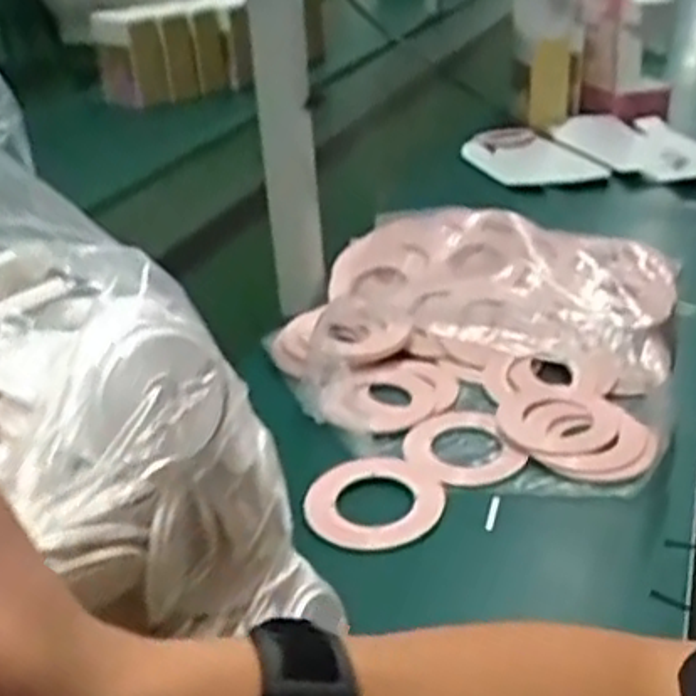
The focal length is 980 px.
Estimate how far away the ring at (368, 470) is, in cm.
72.9
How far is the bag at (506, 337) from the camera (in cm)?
91.1
